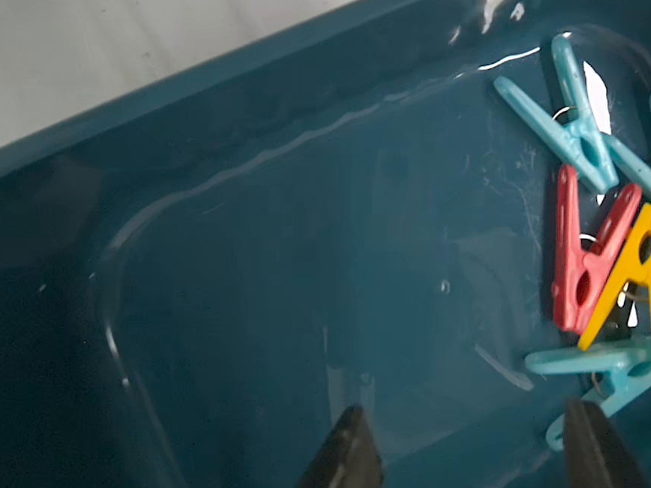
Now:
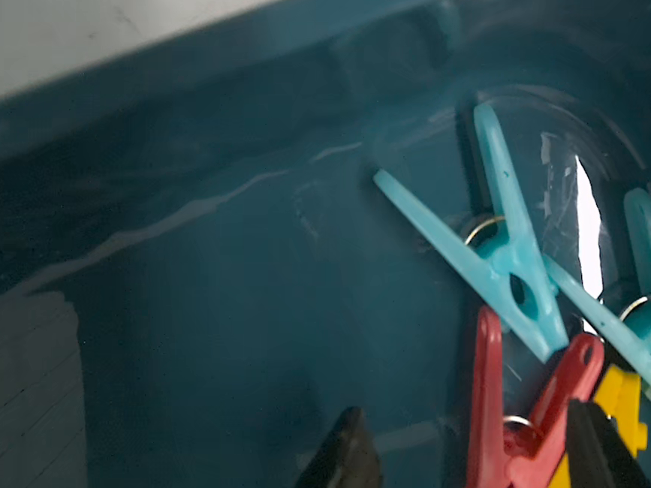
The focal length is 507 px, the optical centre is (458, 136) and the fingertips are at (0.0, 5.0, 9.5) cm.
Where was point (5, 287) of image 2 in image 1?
[286, 141]
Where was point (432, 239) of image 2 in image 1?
[529, 119]
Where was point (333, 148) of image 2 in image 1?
[465, 63]
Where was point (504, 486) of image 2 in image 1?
[582, 271]
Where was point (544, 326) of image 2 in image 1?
[602, 171]
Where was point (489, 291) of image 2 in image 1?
[567, 150]
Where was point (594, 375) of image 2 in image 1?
[635, 204]
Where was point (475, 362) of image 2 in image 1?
[559, 199]
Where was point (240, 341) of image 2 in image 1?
[416, 184]
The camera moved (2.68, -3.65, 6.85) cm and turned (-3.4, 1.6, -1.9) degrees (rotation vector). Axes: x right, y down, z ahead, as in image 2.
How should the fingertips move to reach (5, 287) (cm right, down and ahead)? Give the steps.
In image 1: (286, 141)
Lens distortion: small
Corrected for the turn = (286, 141) rotated by (3.4, -1.6, 1.9) degrees = (270, 105)
Parallax in x = 270 - 5 = 265 px
Pixels from centre = 270 - 458 = -188 px
Depth = (focal length · move right - pixels from centre · move ahead) / parallax = (507 · 2.68 - (-188) · 6.85) / 265 = (1358.76 - (-1287.8)) / 265 = 2646.56 / 265 = 10.0 cm
Right of the camera ≈ -9.0 cm
Down from the camera ≈ 2.8 cm
From the fingertips = (right, down, depth) - fingertips = (-9.0, 2.8, 10.0) - (0.0, 5.0, 9.5) = (-9.0, -2.2, 0.5) cm
Between the fingers? no
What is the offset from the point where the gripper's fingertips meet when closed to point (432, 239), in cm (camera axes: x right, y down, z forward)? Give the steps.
In image 1: (529, 119)
Lens distortion: small
Corrected for the turn = (529, 119) rotated by (3.4, -1.6, 1.9) degrees = (516, 91)
Parallax in y = 91 - 239 = -148 px
Pixels from centre = 91 - 136 = -45 px
Depth = (focal length · move down - pixels from centre · move ahead) / parallax = (507 · (-3.65) - (-45) · 6.85) / (-148) = (-1850.55 - (-308.25)) / (-148) = -1542.3 / (-148) = 10.4 cm
Right of the camera = (x - centre x) · depth / focal length = (432 - 458) · 10.4 / 507 = -0.5 cm
Down from the camera = (y - centre y) · depth / focal length = (239 - 136) · 10.4 / 507 = 2.1 cm
From the fingertips = (right, down, depth) - fingertips = (-0.5, 2.1, 10.4) - (0.0, 5.0, 9.5) = (-0.5, -2.9, 0.9) cm
Between the fingers? no
